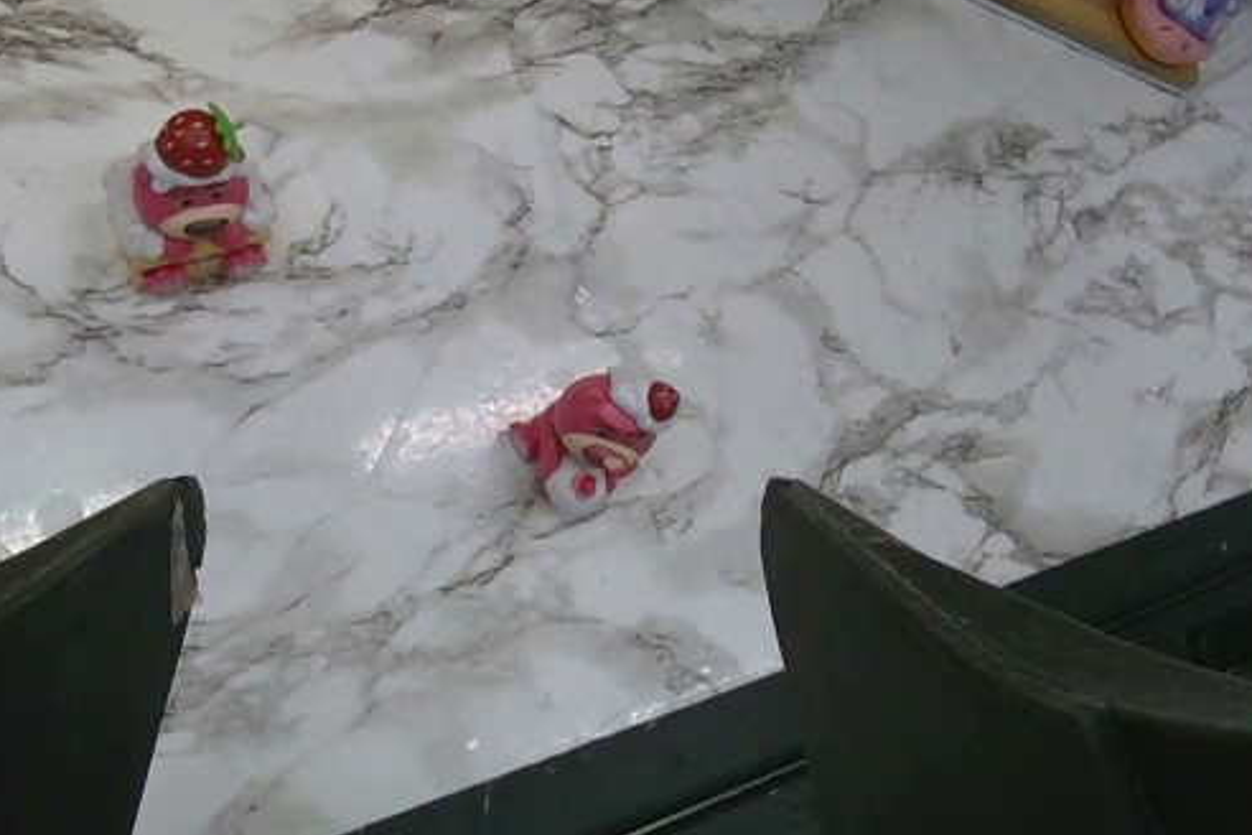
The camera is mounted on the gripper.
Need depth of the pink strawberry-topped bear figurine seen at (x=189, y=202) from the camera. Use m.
0.316 m
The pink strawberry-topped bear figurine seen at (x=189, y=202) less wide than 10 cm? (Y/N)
Y
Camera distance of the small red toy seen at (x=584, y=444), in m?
0.344 m
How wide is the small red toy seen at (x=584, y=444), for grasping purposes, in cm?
3.6 cm
